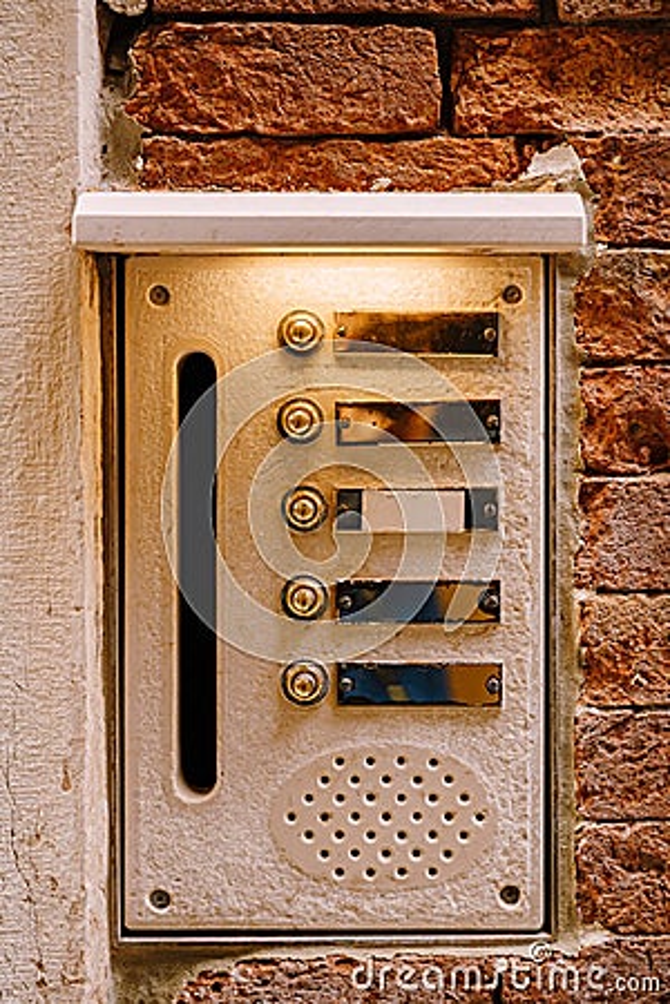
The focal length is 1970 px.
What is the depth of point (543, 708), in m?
0.994
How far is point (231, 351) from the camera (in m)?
0.986
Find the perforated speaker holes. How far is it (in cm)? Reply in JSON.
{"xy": [383, 817], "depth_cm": 98.9}
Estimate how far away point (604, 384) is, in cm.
99.3
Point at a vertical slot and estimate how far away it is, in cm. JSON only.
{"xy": [199, 572], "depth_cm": 99.1}
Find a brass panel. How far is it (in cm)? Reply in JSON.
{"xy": [418, 333], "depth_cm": 98.1}
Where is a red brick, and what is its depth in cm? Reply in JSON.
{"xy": [329, 163], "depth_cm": 98.3}
